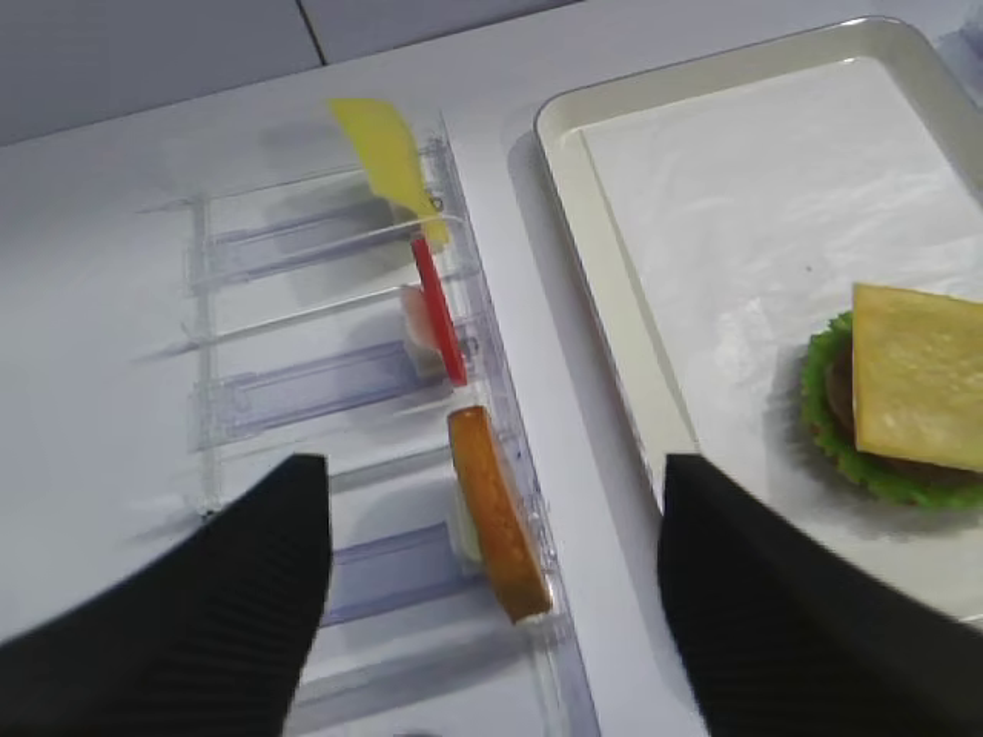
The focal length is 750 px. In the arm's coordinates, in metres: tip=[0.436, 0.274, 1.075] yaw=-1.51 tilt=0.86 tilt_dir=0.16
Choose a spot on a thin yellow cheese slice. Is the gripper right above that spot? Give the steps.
Thin yellow cheese slice: at (916, 338)
Spot straight below the gripper: (554, 652)
Error right in the image ≈ 0.178 m
Error up in the image ≈ 0.130 m
Image right, in the arm's axes = (cos(yaw), sin(yaw)) = (cos(-1.51), sin(-1.51)) = (0.061, -0.998)
Image up, in the arm's axes = (-sin(yaw), cos(yaw)) = (0.998, 0.061)
Move = error right × image right + error up × image up = 0.178 × (0.061, -0.998) + 0.130 × (0.998, 0.061) = (0.141, -0.170) m
Goal = tip + move = (0.436, 0.274) + (0.141, -0.170) = (0.577, 0.104) m
Distance to move = √(0.141² + (-0.170)²) = 0.221 m
Lined up (within 0.02 m)? 0.221 ≥ 0.02, so no
